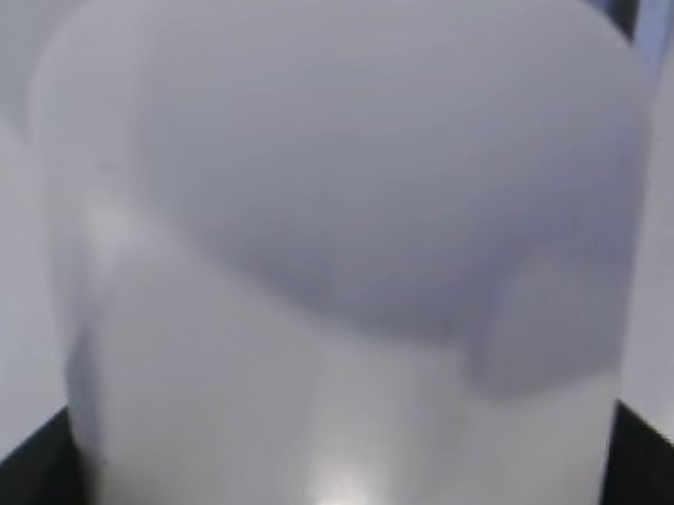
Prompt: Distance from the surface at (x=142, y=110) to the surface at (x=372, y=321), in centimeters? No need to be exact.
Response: 3 cm

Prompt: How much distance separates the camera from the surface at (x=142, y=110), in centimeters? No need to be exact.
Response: 8 cm

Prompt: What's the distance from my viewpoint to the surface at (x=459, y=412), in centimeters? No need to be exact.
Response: 9 cm

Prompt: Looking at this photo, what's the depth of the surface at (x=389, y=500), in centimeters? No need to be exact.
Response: 10 cm

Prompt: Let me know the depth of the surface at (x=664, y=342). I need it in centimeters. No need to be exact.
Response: 17 cm

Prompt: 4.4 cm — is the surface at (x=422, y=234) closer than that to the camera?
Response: no

